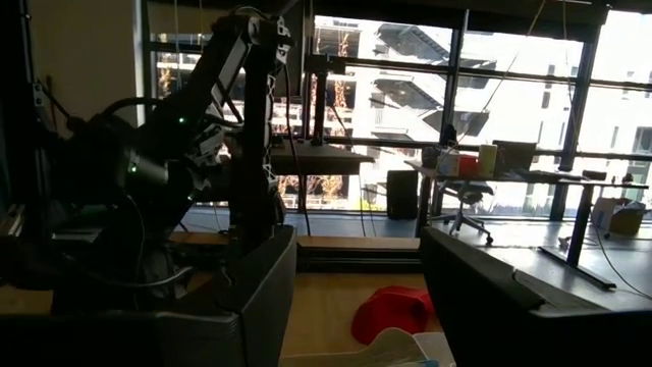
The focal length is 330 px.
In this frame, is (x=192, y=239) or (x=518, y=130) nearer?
(x=192, y=239)

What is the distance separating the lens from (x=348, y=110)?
3.417 metres

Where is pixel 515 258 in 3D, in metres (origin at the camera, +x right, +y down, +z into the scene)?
(1.600, 0.666, 2.855)

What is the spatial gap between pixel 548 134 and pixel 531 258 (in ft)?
4.940

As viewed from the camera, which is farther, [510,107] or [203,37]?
[510,107]

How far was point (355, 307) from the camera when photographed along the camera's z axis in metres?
0.491

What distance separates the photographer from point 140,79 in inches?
120.06

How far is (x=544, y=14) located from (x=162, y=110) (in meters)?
4.151

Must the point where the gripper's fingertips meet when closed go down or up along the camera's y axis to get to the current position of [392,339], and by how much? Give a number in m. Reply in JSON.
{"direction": "down", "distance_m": 0.129}

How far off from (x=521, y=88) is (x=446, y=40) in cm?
96.1

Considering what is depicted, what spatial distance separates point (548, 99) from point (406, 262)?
3.752 metres

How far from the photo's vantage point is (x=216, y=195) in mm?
545

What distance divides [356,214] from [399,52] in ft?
5.707

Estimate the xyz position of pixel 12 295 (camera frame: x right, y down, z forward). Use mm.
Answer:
(-450, 158, 457)

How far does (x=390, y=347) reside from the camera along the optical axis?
0.995 feet

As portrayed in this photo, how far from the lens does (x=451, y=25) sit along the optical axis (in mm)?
3263

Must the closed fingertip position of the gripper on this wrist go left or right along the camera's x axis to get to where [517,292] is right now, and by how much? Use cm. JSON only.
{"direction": "right", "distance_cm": 2.5}

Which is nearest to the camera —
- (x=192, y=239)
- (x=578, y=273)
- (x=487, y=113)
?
(x=192, y=239)

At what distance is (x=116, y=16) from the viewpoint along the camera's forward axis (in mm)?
2893

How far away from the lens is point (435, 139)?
11.524 feet

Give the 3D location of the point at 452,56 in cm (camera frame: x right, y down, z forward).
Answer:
(123.6, -129.6, 337.5)

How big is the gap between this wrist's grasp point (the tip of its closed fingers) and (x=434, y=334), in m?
0.270

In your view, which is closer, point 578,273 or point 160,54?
point 578,273

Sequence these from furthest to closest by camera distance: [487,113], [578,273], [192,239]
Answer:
1. [487,113]
2. [578,273]
3. [192,239]

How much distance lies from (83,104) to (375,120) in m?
2.774

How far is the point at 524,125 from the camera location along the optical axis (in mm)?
3533

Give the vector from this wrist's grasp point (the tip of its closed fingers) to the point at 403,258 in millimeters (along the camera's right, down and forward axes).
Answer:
(129, 131, 537)
